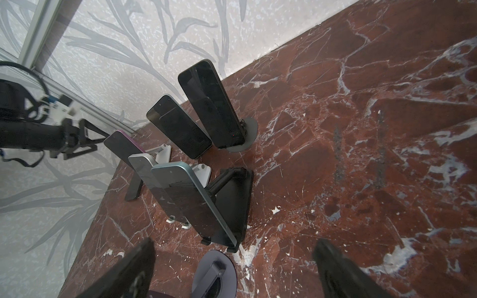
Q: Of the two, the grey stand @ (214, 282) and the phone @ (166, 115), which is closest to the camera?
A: The nearer one is the grey stand.
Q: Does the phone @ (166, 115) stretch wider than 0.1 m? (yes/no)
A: No
